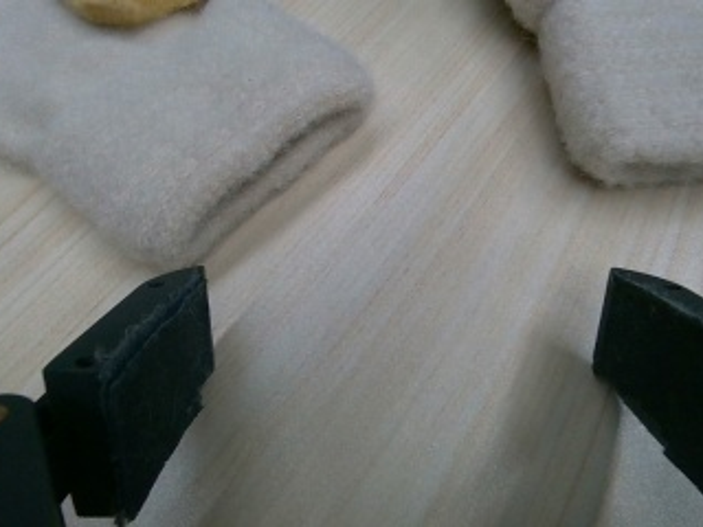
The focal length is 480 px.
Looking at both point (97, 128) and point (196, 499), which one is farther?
point (97, 128)

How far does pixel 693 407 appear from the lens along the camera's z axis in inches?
2.68

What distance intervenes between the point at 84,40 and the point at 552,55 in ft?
0.438

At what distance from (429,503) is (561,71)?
0.115 meters

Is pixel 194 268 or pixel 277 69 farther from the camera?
pixel 277 69

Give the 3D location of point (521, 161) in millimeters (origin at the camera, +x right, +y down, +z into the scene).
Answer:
(46, -28, 128)

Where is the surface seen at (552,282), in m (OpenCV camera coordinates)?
(0.047, 0.004, 0.111)

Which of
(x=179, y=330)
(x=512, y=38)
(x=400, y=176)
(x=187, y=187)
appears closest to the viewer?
(x=179, y=330)

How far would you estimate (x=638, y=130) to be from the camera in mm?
116

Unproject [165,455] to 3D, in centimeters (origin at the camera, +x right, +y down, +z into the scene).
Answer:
(-2.8, 2.9, 7.3)

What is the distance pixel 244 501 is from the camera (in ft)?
0.298

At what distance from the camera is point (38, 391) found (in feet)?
0.331

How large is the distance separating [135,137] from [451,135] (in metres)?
0.082

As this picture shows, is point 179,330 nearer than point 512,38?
Yes

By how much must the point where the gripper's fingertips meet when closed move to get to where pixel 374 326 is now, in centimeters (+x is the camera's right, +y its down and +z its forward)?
(-0.7, 0.6, -0.6)

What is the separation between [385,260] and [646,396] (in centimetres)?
6.0

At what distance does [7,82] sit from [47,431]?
0.118 m

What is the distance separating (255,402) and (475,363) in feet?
0.155

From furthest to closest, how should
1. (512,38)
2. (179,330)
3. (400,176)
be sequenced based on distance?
1. (512,38)
2. (400,176)
3. (179,330)

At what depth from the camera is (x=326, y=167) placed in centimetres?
12.8

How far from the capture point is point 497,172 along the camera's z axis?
126 mm

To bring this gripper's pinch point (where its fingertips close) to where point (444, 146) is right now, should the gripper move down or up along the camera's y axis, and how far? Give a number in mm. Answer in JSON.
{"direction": "up", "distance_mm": 40}

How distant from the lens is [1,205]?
0.124 m

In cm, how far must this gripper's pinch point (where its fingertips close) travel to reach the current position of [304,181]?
4.0

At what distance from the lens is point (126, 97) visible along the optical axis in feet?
0.398

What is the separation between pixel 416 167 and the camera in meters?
0.127

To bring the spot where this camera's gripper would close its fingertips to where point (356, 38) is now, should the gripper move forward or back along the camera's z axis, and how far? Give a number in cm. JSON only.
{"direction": "forward", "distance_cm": 3.9}
